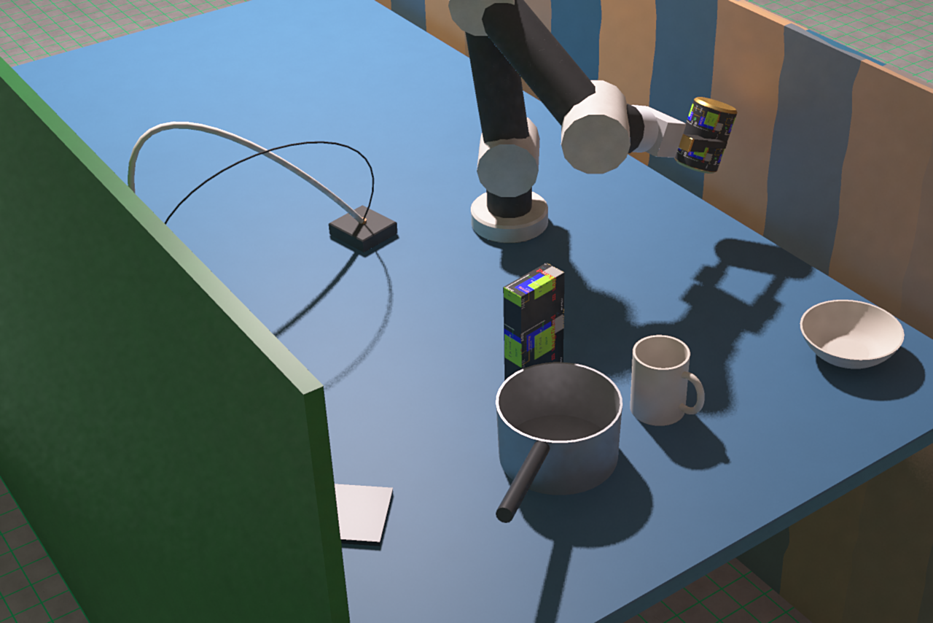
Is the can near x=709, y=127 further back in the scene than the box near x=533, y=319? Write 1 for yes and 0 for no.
1
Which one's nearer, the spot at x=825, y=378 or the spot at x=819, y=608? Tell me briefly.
The nearer one is the spot at x=825, y=378.
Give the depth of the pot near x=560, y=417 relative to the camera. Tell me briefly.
Around 1.98 m.
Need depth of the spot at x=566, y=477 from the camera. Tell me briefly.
Maybe 1.83 m.
